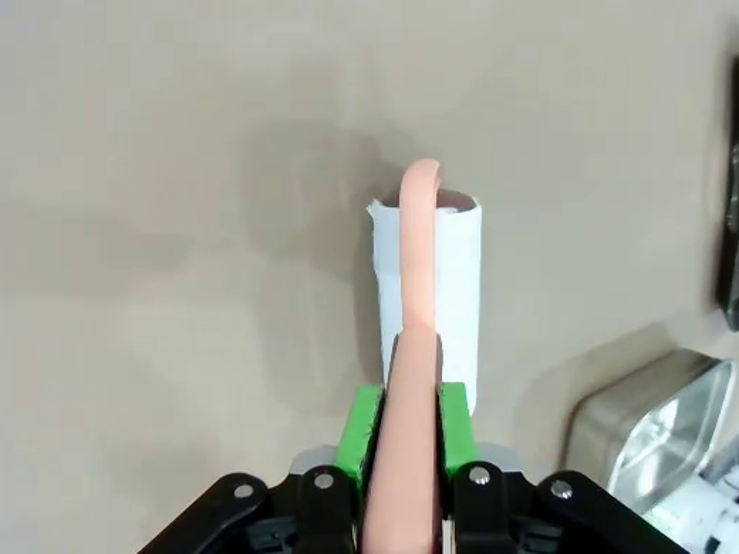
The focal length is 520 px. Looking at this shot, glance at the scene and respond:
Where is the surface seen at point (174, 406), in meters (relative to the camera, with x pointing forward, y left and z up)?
(0.207, 0.084, -0.055)

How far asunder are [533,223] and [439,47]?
0.366ft

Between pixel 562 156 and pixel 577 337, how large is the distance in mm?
124

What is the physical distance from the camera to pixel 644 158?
315 millimetres

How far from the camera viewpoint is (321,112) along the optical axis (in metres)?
0.204

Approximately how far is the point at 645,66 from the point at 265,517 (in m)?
0.342

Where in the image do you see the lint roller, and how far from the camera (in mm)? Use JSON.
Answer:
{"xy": [431, 286], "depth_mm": 175}

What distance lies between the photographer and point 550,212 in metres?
0.282

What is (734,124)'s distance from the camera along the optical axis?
37.5 centimetres

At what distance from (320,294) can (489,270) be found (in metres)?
0.096

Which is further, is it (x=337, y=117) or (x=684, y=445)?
(x=684, y=445)

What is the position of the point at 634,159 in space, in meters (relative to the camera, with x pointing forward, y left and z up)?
(0.309, -0.177, 0.079)

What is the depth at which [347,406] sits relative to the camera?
25.0cm

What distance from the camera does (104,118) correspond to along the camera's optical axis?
0.540ft

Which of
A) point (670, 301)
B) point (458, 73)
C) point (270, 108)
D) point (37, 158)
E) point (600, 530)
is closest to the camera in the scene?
point (600, 530)

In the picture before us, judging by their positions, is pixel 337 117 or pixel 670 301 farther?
pixel 670 301

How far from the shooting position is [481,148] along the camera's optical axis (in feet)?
0.808

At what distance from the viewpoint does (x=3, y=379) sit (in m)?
0.167

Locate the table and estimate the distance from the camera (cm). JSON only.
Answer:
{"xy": [162, 142], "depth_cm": 17.8}
